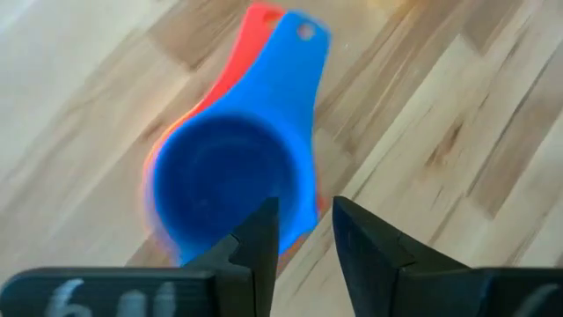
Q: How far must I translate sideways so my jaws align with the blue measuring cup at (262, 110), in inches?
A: 0.8 in left to line up with the blue measuring cup at (262, 110).
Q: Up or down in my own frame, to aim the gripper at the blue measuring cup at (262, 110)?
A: For pointing at the blue measuring cup at (262, 110), the required vertical shift in the gripper frame is up.
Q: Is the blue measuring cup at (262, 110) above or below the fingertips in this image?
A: In the image, the blue measuring cup at (262, 110) is above the fingertips.
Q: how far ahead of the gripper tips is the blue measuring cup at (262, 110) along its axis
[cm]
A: The blue measuring cup at (262, 110) is 4.3 cm ahead.
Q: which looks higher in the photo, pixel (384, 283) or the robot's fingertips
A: The robot's fingertips are higher in the photo.
